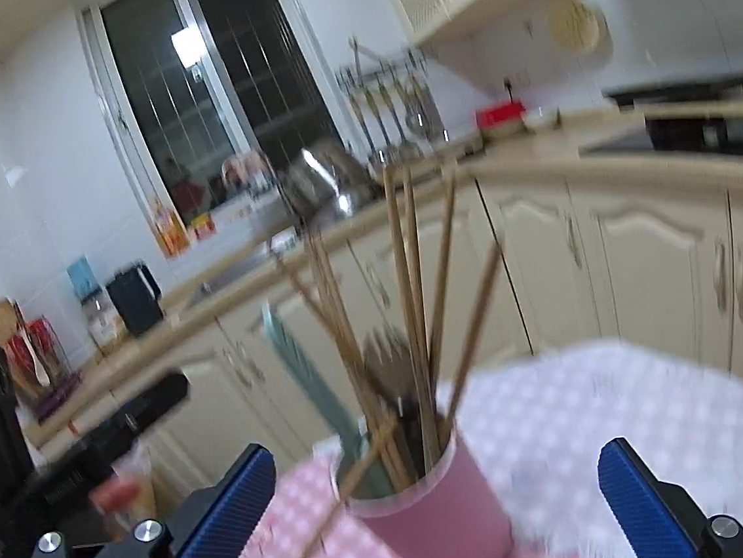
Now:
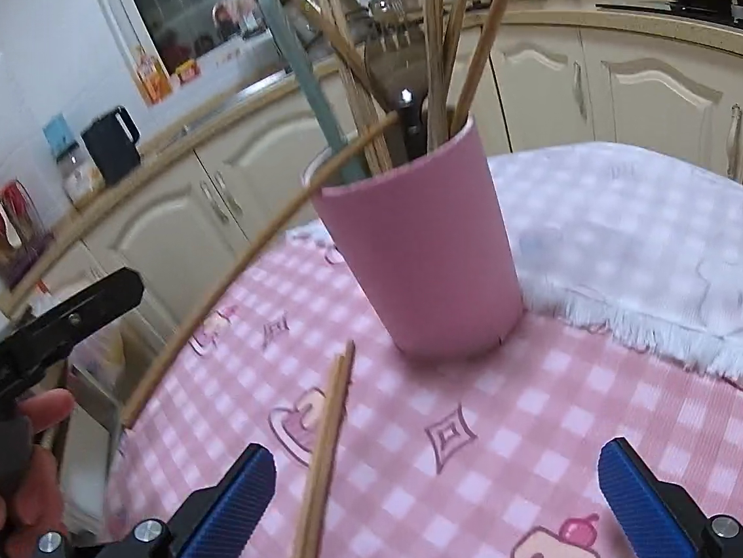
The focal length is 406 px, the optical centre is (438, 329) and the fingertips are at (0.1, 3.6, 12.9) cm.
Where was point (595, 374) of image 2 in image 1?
out of view
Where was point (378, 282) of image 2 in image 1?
[397, 552]
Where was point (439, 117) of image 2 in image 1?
[430, 430]
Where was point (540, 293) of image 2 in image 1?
[525, 530]
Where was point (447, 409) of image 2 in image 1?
out of view
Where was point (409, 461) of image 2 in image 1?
out of view
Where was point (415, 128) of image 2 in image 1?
[413, 428]
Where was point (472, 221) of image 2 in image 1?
[466, 505]
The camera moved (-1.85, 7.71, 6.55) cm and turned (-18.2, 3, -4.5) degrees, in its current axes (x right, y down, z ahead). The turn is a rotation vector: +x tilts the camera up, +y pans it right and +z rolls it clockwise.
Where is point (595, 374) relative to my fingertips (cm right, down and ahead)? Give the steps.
In image 1: out of view, so can't triangulate
Estimated depth ≈ 18.4 cm
Right of the camera ≈ 7.6 cm
Down from the camera ≈ 2.1 cm
Offset = (right, down, depth) - fingertips = (7.6, 2.1, 18.4) - (0.1, 3.6, 12.9) = (7.5, -1.5, 5.5) cm
Between the fingers? no
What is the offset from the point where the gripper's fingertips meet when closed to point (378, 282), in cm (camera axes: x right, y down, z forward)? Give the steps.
In image 1: (397, 552)
Lens distortion: too large to triangulate
Estimated depth ≈ 18.2 cm
Right of the camera = (x - centre x) · depth / focal length = (378 - 438) · 18.2 / 406 = -2.7 cm
Down from the camera = (y - centre y) · depth / focal length = (282 - 329) · 18.2 / 406 = -2.1 cm
Offset = (right, down, depth) - fingertips = (-2.7, -2.1, 18.2) - (0.1, 3.6, 12.9) = (-2.8, -5.7, 5.3) cm
Between the fingers? no
